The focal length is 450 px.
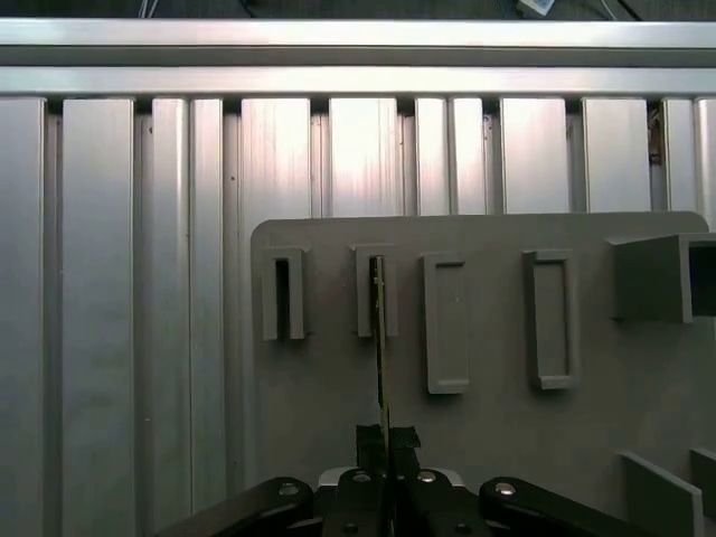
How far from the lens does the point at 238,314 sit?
0.199 meters

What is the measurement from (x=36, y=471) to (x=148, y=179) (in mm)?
138

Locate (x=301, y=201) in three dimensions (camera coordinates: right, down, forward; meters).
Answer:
(-0.025, -0.033, 0.201)

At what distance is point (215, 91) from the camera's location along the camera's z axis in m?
0.202

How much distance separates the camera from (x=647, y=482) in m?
0.181

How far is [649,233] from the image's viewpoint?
200mm

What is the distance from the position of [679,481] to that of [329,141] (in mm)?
199

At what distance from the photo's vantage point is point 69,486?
0.629 feet

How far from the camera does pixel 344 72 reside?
0.205 metres

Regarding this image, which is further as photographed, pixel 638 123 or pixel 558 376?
pixel 638 123

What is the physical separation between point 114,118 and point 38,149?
0.037 m

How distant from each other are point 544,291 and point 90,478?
21.4 centimetres

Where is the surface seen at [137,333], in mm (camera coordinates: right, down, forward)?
(-98, 26, 197)

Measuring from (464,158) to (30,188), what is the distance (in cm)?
19.7

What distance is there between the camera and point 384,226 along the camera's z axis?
0.196 metres

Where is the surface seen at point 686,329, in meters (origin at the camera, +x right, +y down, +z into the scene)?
(0.150, 0.025, 0.200)

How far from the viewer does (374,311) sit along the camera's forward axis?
0.181 m

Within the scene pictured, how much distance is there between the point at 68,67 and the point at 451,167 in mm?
181

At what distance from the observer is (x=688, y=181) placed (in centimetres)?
20.9
